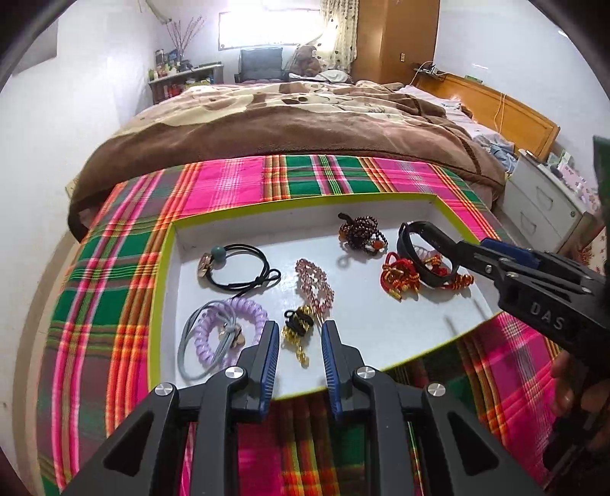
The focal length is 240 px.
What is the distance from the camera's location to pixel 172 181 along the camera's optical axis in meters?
0.280

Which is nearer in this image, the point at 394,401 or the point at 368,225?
the point at 394,401

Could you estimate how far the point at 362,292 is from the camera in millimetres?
177

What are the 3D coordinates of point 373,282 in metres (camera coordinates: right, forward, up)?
(0.058, 0.184, -0.013)

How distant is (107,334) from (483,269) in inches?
11.25

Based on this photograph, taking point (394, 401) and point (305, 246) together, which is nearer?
point (394, 401)

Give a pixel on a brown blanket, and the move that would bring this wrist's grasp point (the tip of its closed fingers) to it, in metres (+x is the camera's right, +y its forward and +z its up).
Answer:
(286, 122), offset (-0.047, 0.479, 0.469)

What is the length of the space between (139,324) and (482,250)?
25.8 centimetres

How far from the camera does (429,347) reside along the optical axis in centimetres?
14.8

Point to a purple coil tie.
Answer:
(201, 336)

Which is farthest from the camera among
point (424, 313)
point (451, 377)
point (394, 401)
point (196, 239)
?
point (196, 239)

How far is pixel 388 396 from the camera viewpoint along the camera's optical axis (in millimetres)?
64

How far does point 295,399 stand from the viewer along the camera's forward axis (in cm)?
12.7

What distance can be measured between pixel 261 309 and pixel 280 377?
0.048 m

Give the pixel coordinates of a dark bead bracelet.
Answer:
(358, 233)

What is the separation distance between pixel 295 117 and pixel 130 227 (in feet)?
2.080

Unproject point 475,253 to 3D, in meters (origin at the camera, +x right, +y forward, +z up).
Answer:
(0.120, 0.130, 0.010)

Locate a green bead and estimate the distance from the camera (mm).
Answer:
(219, 254), 186 mm

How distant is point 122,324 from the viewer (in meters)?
0.146

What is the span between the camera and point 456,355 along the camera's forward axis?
144 mm

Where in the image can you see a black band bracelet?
[416, 260]

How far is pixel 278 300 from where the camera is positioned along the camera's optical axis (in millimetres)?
170

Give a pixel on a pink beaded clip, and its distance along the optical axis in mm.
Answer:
(317, 282), 177 mm
